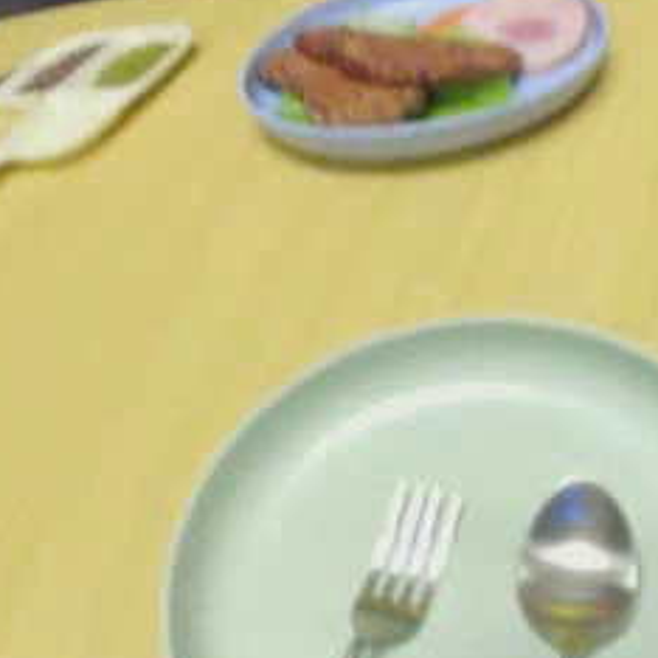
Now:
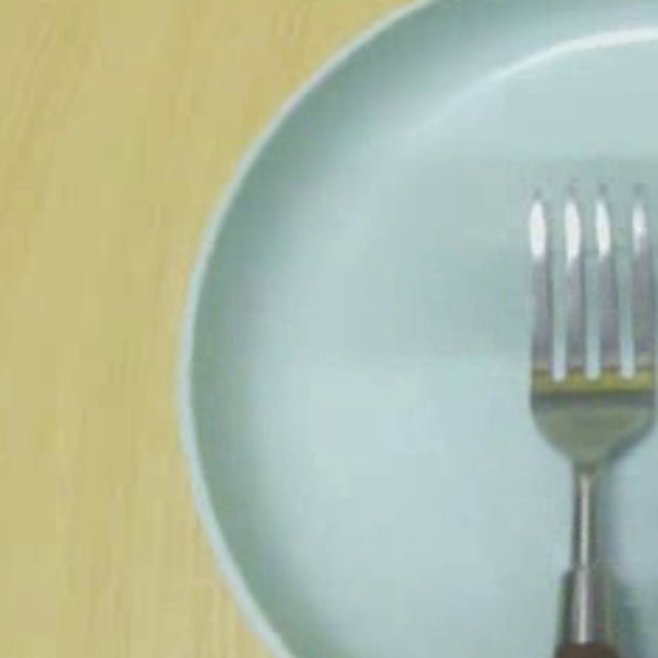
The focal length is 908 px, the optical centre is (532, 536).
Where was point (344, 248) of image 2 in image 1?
[282, 491]
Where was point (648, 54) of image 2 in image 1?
[506, 403]
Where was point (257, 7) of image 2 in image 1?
[310, 290]
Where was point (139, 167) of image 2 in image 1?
[199, 391]
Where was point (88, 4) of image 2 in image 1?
[213, 238]
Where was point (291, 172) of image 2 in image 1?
[266, 439]
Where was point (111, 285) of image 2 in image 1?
[158, 466]
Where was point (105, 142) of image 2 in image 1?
[186, 363]
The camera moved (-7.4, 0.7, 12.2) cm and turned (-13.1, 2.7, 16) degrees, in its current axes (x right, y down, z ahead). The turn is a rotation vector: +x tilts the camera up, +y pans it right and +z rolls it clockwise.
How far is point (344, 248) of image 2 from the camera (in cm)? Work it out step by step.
In image 1: (282, 491)
Lens distortion: too large to triangulate
Depth by eye ≈ 16.8 cm
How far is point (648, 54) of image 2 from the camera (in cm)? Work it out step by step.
In image 1: (506, 403)
Lens distortion: too large to triangulate
Depth by eye ≈ 17.4 cm
